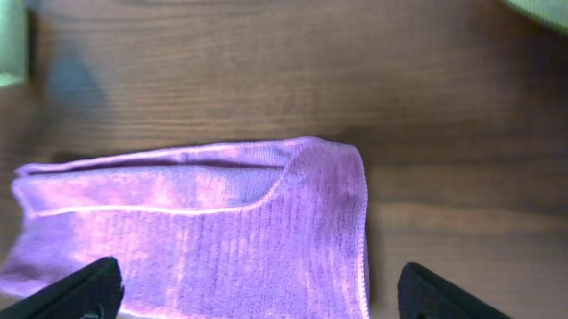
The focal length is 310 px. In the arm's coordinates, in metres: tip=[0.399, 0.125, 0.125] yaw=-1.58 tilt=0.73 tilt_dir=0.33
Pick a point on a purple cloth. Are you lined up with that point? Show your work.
Purple cloth: pixel (227, 221)
Going straight down, the gripper lands at: (309, 267)
Error right in the picture ≈ -0.061 m
Error up in the picture ≈ 0.032 m
Picture right, in the arm's axes = (cos(yaw), sin(yaw)) = (cos(-1.58), sin(-1.58)) = (-0.009, -1.000)
Picture up, in the arm's axes = (-sin(yaw), cos(yaw)) = (1.000, -0.009)
Move = error right × picture right + error up × picture up = -0.061 × (-0.009, -1.000) + 0.032 × (1.000, -0.009) = (0.033, 0.061) m
Target = tip + move = (0.399, 0.125) + (0.033, 0.061) = (0.432, 0.186) m
Length of the move = √(0.033² + 0.061²) = 0.069 m
Lined up (within 0.02 m)? 0.069 ≥ 0.02, so no
